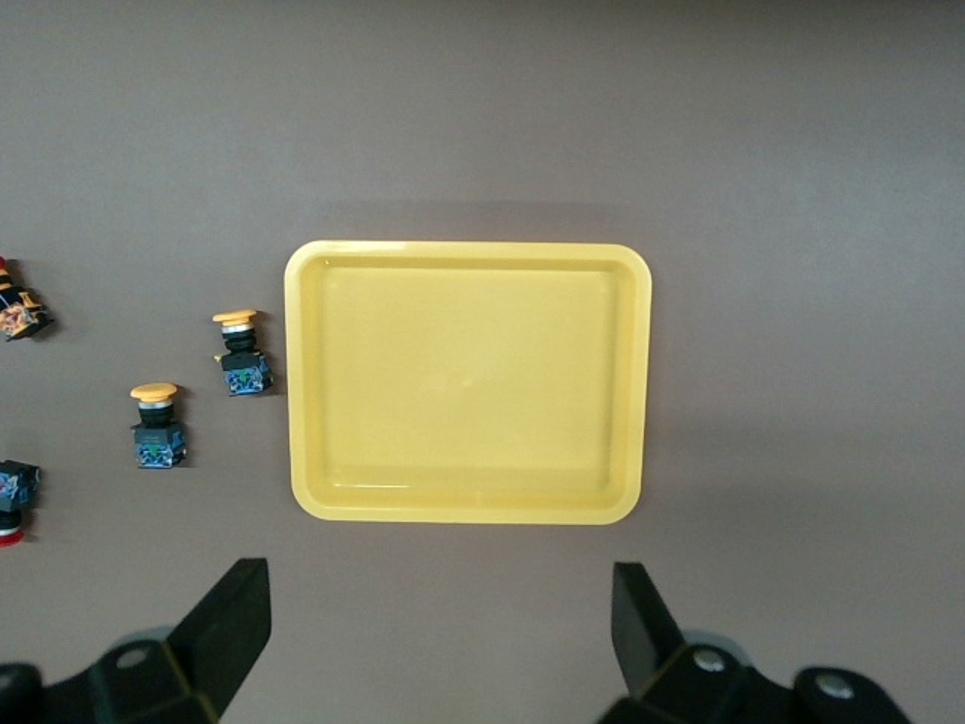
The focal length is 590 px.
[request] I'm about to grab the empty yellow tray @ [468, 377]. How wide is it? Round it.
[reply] 13 inches
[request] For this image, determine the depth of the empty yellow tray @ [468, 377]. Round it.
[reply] 22 inches
